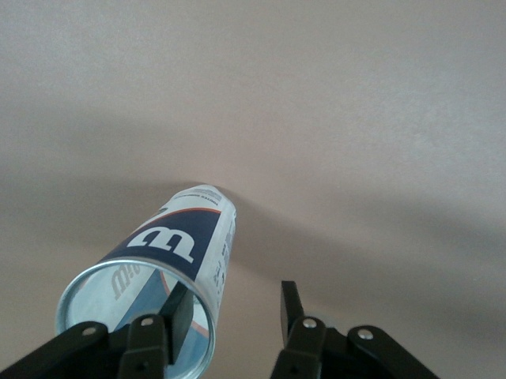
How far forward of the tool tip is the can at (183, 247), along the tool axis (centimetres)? About 1.3 centimeters
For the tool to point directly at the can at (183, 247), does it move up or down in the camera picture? Up
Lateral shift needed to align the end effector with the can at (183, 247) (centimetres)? 3.1 centimeters left
